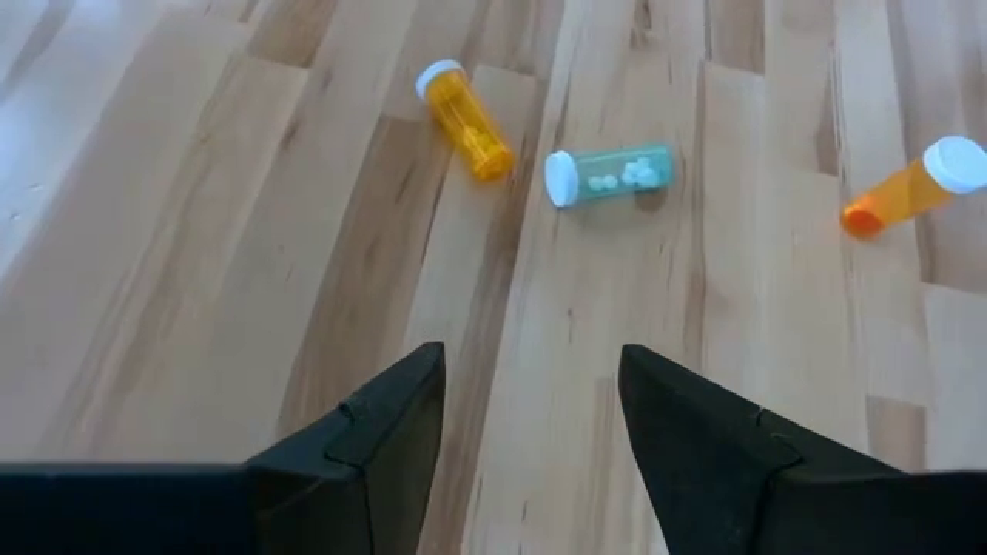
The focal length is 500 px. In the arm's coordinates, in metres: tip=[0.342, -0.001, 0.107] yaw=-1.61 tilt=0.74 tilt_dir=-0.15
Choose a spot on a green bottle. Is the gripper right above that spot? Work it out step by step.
Green bottle: at (611, 174)
Going straight down, the gripper lands at: (491, 429)
Offset right in the picture ~ 0.060 m
Offset up in the picture ~ 0.125 m
Picture right, in the arm's axes = (cos(yaw), sin(yaw)) = (cos(-1.61), sin(-1.61)) = (-0.039, -0.999)
Picture up, in the arm's axes = (-sin(yaw), cos(yaw)) = (0.999, -0.039)
Move = offset right * picture right + offset up * picture up = 0.060 * (-0.039, -0.999) + 0.125 * (0.999, -0.039) = (0.123, -0.065) m
Goal = tip + move = (0.342, -0.001) + (0.123, -0.065) = (0.465, -0.066) m
Length of the move = sqrt(0.123**2 + (-0.065)**2) = 0.139 m
Lined up (within 0.02 m)? 0.139 >= 0.02, so no
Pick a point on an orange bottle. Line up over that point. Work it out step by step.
Orange bottle: at (468, 119)
Going straight down, the gripper lands at: (491, 429)
Offset right in the picture ~ -0.015 m
Offset up in the picture ~ 0.153 m
Picture right, in the arm's axes = (cos(yaw), sin(yaw)) = (cos(-1.61), sin(-1.61)) = (-0.039, -0.999)
Picture up, in the arm's axes = (-sin(yaw), cos(yaw)) = (0.999, -0.039)
Move = offset right * picture right + offset up * picture up = -0.015 * (-0.039, -0.999) + 0.153 * (0.999, -0.039) = (0.153, 0.009) m
Goal = tip + move = (0.342, -0.001) + (0.153, 0.009) = (0.495, 0.008) m
Length of the move = sqrt(0.153**2 + 0.009**2) = 0.153 m
Lined up before moving (within 0.02 m)? 0.153 >= 0.02, so no
